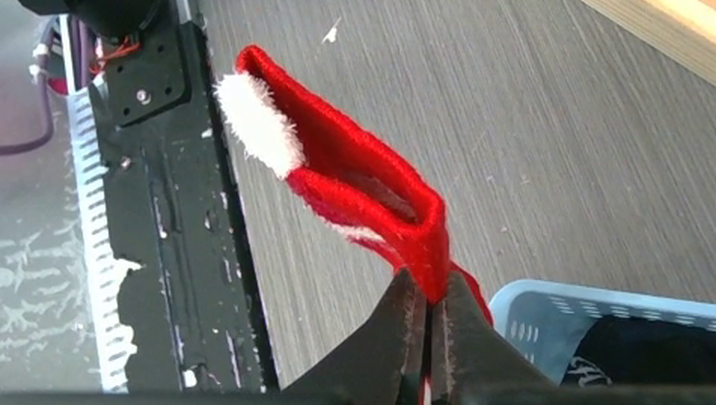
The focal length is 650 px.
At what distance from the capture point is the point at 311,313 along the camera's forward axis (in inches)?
17.20

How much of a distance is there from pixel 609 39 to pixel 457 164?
4.90 inches

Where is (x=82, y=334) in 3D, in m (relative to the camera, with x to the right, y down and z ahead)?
(-0.201, 0.098, 0.509)

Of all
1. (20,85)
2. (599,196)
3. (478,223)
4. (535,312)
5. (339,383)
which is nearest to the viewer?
(339,383)

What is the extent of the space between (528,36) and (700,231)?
16.5 cm

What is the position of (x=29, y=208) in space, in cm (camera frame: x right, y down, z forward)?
(-26.3, 0.5, 56.3)

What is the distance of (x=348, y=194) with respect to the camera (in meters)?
0.130

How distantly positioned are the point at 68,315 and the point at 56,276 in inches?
1.36

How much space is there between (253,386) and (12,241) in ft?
0.843

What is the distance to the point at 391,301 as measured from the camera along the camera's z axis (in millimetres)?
119

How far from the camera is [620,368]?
12.65 inches

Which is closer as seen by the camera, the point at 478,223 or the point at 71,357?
the point at 478,223

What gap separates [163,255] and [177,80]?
135 millimetres

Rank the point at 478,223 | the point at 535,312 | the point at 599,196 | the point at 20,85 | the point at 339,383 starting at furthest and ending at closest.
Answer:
the point at 20,85 > the point at 478,223 > the point at 599,196 > the point at 535,312 > the point at 339,383

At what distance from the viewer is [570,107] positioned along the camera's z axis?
0.395m

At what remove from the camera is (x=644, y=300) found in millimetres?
275

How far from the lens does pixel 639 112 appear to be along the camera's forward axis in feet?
1.235

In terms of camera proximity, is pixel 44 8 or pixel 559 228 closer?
pixel 559 228

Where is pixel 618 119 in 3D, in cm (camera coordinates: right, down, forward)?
(15.9, -5.0, 38.1)

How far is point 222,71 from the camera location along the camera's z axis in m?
0.518

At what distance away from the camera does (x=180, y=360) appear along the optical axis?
46.9cm

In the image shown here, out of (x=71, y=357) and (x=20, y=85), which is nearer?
(x=71, y=357)

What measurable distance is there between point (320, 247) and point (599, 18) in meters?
0.236
